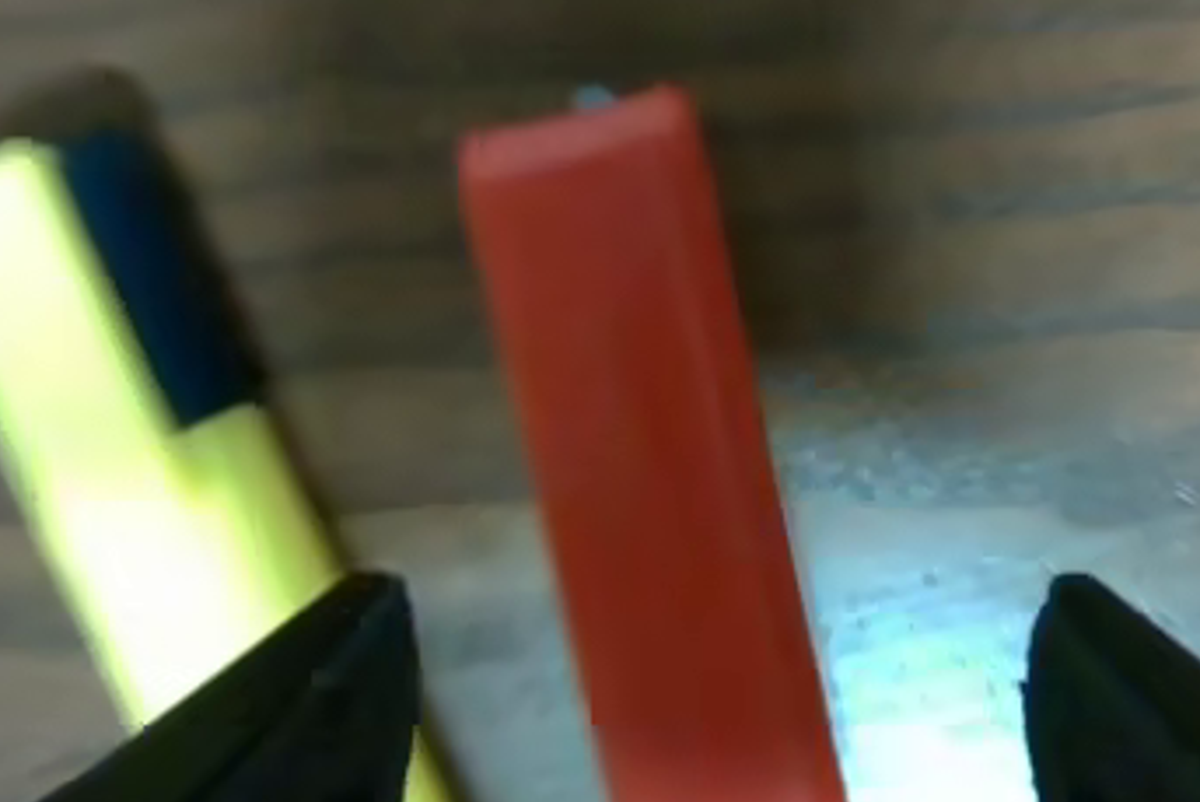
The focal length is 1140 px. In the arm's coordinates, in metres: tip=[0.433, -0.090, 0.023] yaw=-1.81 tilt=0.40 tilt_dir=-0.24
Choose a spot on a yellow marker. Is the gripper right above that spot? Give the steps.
Yellow marker: at (145, 446)
Going straight down, the gripper lands at: (703, 517)
Offset right in the image ≈ -0.055 m
Offset up in the image ≈ 0.011 m
Image right, in the arm's axes = (cos(yaw), sin(yaw)) = (cos(-1.81), sin(-1.81)) = (-0.237, -0.972)
Image up, in the arm's axes = (-sin(yaw), cos(yaw)) = (0.972, -0.237)
Move = offset right · image right + offset up · image up = -0.055 · (-0.237, -0.972) + 0.011 · (0.972, -0.237) = (0.024, 0.051) m
Target = tip + move = (0.433, -0.090) + (0.024, 0.051) = (0.457, -0.039) m
Distance to move = √(0.024² + 0.051²) = 0.056 m
Lined up (within 0.02 m)? 0.056 ≥ 0.02, so no
